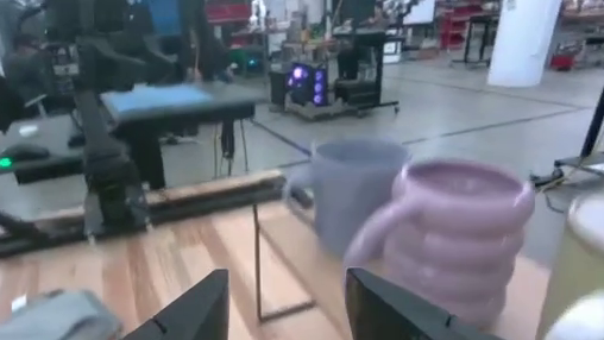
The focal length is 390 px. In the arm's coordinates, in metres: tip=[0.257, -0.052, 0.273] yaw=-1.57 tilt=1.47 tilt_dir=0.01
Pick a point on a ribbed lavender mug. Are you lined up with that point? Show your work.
Ribbed lavender mug: at (446, 230)
Spot straight below the gripper: below the image
Error right in the image ≈ 0.110 m
Error up in the image ≈ 0.124 m
Image right, in the arm's axes = (cos(yaw), sin(yaw)) = (cos(-1.57), sin(-1.57)) = (0.001, -1.000)
Image up, in the arm's axes = (-sin(yaw), cos(yaw)) = (1.000, 0.001)
Move = error right × image right + error up × image up = 0.110 × (0.001, -1.000) + 0.124 × (1.000, 0.001) = (0.124, -0.110) m
Goal = tip + move = (0.257, -0.052) + (0.124, -0.110) = (0.381, -0.162) m
Length of the move = √(0.124² + (-0.110)²) = 0.166 m
Lined up (within 0.02 m)? 0.166 ≥ 0.02, so no
